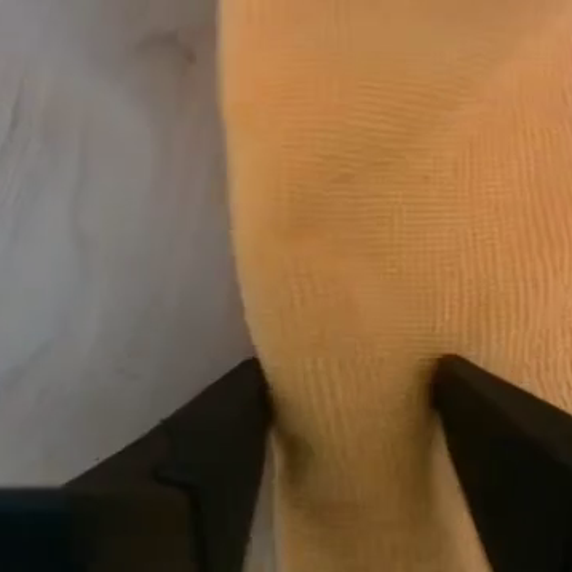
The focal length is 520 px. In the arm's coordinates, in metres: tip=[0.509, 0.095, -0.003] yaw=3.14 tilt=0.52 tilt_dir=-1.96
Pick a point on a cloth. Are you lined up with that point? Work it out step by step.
Cloth: at (352, 400)
Going straight down, the gripper lands at: (355, 381)
Error right in the picture ≈ -0.005 m
Error up in the picture ≈ -0.003 m
Picture right, in the arm's axes = (cos(yaw), sin(yaw)) = (cos(3.14), sin(3.14)) = (-1.000, 0.002)
Picture up, in the arm's axes = (-sin(yaw), cos(yaw)) = (-0.002, -1.000)
Move = error right × picture right + error up × picture up = -0.005 × (-1.000, 0.002) + (-0.003) × (-0.002, -1.000) = (0.005, 0.003) m
Goal = tip + move = (0.509, 0.095) + (0.005, 0.003) = (0.514, 0.098) m
Distance to move = √(0.005² + 0.003²) = 0.006 m
Lined up (within 0.02 m)? 0.006 < 0.02, so yes
